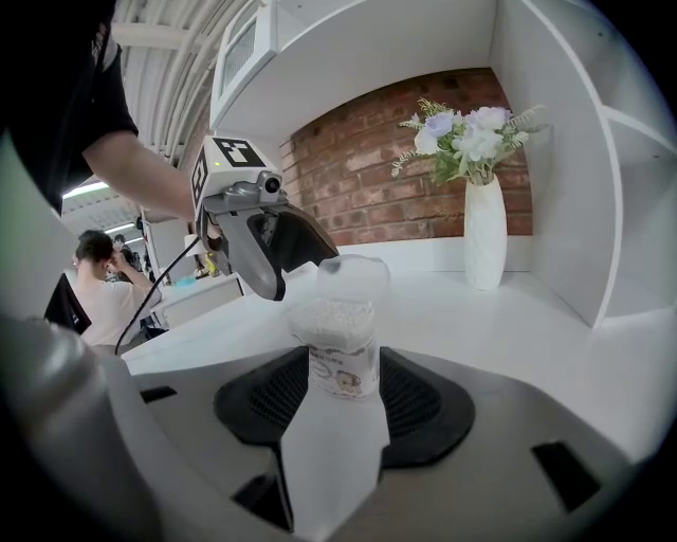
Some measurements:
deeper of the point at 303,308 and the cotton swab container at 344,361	point at 303,308
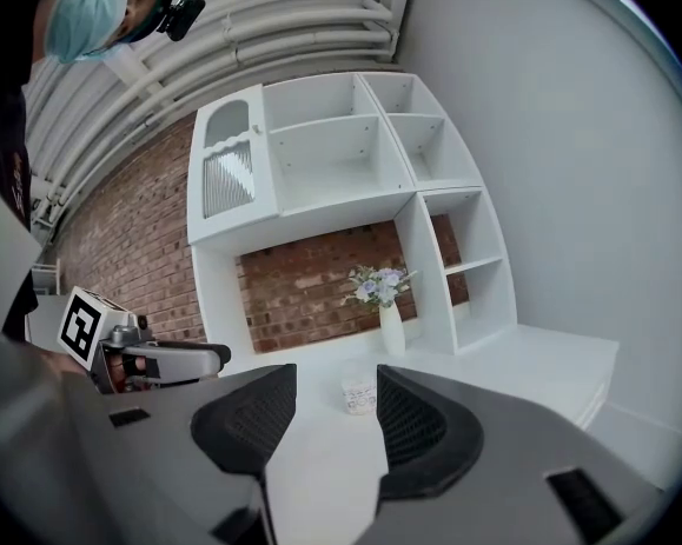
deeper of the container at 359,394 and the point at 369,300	point at 369,300
